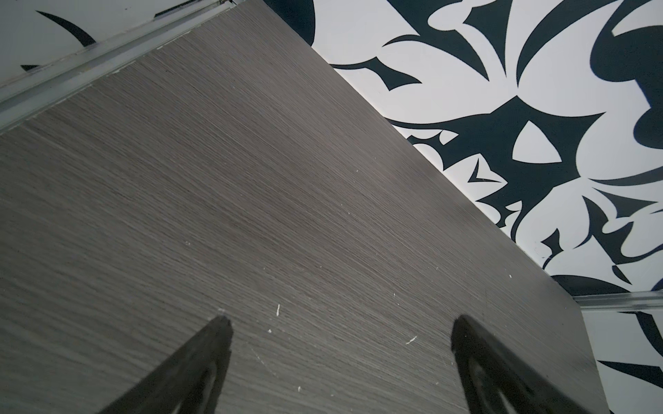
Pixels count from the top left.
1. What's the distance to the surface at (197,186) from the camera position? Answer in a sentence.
The surface at (197,186) has a depth from the camera of 23.2cm.
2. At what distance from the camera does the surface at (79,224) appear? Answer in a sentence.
The distance from the camera to the surface at (79,224) is 17.7cm.
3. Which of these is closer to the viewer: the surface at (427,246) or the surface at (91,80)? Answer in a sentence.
Of the surface at (427,246) and the surface at (91,80), the lower depth value goes to the surface at (91,80).
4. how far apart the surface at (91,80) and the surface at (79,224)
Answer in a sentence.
Going straight from the surface at (91,80) to the surface at (79,224) covers 13.4cm.
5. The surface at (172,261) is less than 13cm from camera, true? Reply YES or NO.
NO.
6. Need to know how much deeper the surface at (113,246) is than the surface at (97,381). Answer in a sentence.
The depth gap between the surface at (97,381) and the farther surface at (113,246) is 2.8cm.
